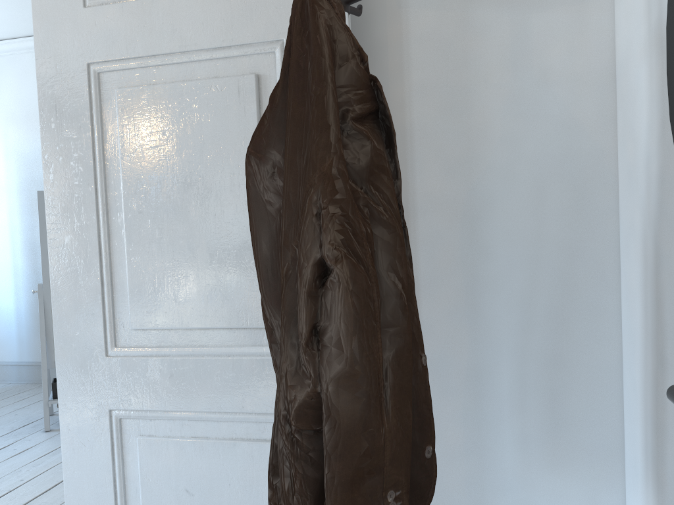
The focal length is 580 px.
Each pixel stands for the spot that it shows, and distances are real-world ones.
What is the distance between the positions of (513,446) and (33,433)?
3.33 meters

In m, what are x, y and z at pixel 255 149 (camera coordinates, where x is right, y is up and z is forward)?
(-0.11, 0.16, 0.81)

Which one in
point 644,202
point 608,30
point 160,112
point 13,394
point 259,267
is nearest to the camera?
point 259,267

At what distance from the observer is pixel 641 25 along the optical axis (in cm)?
90

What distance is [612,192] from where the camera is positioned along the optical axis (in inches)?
42.1

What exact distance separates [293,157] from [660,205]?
1.76 ft

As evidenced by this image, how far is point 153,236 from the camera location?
3.87 ft

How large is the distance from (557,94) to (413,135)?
0.27 metres

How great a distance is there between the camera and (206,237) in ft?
3.79

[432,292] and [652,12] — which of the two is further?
[432,292]

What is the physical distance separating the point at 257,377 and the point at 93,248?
44 centimetres

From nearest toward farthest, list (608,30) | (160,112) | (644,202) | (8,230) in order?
1. (644,202)
2. (608,30)
3. (160,112)
4. (8,230)

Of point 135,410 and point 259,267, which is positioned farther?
point 135,410

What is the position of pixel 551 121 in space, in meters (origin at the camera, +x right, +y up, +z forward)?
(0.40, 0.26, 1.09)

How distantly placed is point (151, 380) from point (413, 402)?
65 centimetres

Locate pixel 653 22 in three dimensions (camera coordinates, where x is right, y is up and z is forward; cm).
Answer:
(46, 35, 85)

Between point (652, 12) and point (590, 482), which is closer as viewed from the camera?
point (652, 12)

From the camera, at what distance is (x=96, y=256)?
1.21m

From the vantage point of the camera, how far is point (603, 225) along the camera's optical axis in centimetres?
108

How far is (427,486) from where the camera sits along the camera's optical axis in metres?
0.77

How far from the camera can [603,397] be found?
1093 mm

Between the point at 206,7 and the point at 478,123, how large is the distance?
57cm

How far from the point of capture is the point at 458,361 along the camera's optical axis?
3.77 feet
